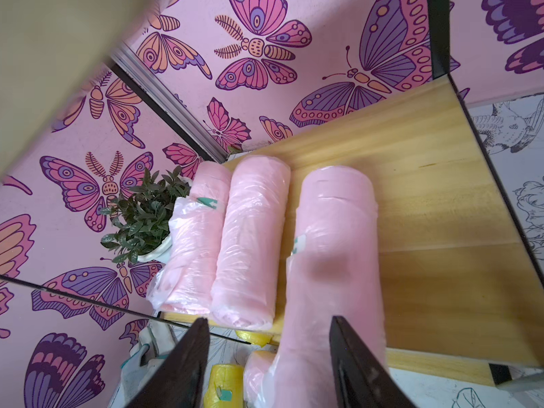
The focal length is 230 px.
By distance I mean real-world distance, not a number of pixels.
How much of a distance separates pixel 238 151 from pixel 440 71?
0.578 m

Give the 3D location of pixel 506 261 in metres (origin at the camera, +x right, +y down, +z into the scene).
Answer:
(0.120, 0.027, 0.120)

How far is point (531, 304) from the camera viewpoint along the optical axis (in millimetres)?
108

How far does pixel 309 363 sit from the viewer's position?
107mm

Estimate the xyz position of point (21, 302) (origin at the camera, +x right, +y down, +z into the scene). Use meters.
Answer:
(-0.457, 0.167, 0.412)

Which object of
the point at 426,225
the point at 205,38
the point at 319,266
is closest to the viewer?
the point at 319,266

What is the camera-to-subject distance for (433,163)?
0.166 m

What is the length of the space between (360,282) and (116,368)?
0.661m

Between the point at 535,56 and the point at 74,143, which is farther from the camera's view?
the point at 74,143

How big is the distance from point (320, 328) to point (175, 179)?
383 mm

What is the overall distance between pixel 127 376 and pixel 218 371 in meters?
0.248

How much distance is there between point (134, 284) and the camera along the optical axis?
1.845ft

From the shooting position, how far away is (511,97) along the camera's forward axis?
1.119ft

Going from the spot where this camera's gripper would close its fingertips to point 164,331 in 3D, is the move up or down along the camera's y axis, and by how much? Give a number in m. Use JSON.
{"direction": "down", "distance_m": 0.193}

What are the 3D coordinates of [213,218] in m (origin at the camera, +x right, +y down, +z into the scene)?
(-0.054, 0.012, 0.210)

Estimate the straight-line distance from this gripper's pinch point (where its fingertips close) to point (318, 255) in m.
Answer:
0.048

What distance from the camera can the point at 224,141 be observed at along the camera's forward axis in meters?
0.697

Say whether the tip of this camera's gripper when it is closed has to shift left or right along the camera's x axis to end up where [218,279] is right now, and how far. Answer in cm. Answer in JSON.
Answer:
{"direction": "left", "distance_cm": 3.5}

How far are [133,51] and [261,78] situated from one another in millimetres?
325

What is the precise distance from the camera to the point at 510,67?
0.333 meters

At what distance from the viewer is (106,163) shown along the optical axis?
20.22 inches

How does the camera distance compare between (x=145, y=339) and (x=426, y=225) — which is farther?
(x=145, y=339)

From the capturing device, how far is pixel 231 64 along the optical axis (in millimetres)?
482

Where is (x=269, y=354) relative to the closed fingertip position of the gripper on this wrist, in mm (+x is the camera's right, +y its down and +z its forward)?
(-2, 134, 208)

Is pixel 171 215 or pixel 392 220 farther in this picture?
pixel 171 215

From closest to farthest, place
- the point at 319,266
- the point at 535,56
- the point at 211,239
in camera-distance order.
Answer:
1. the point at 319,266
2. the point at 211,239
3. the point at 535,56

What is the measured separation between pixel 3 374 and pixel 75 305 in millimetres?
126
